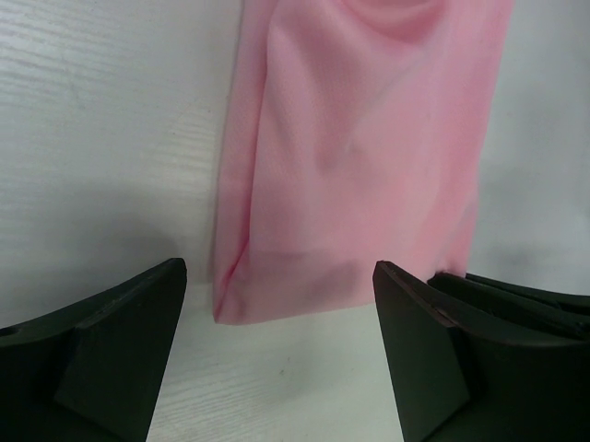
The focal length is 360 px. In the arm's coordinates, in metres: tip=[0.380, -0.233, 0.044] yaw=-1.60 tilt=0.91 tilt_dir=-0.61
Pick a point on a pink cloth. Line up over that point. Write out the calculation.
Pink cloth: at (361, 97)
Going straight down, the gripper lands at: (270, 264)
Gap right in the picture ≈ 0.040 m
Gap up in the picture ≈ 0.071 m
Picture right, in the arm's axes = (cos(yaw), sin(yaw)) = (cos(-1.60), sin(-1.60)) = (-0.029, -1.000)
Picture up, in the arm's axes = (-sin(yaw), cos(yaw)) = (1.000, -0.029)
Move = gap right × picture right + gap up × picture up = 0.040 × (-0.029, -1.000) + 0.071 × (1.000, -0.029) = (0.070, -0.042) m
Target = tip + move = (0.380, -0.233) + (0.070, -0.042) = (0.450, -0.275) m
Distance to move = √(0.070² + (-0.042)²) = 0.082 m
Lined up already (within 0.02 m)? 0.082 ≥ 0.02, so no
